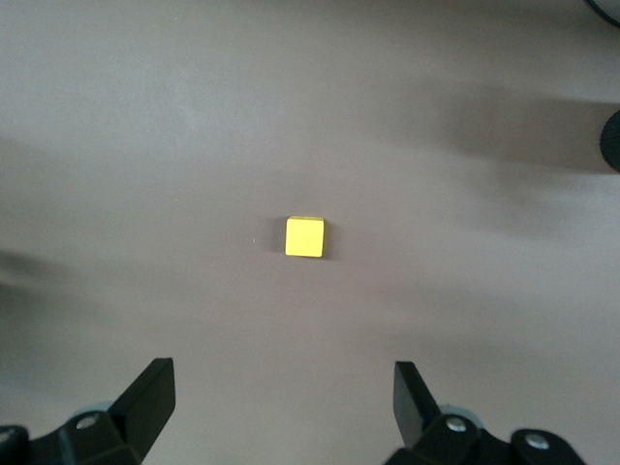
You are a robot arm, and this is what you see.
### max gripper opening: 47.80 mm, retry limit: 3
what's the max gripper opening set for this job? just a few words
47.80 mm

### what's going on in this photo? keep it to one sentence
a small yellow block sits on a plain grey surface, with two black gripper fingers reaching in from the bottom of the view.

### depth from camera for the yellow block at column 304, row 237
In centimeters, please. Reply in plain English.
From where the picture was taken, the yellow block at column 304, row 237 is about 50.3 cm away.

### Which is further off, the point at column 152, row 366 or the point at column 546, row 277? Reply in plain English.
Ranking the point at column 152, row 366 and the point at column 546, row 277 by depth, the farther comes out as the point at column 546, row 277.

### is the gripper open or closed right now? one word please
open

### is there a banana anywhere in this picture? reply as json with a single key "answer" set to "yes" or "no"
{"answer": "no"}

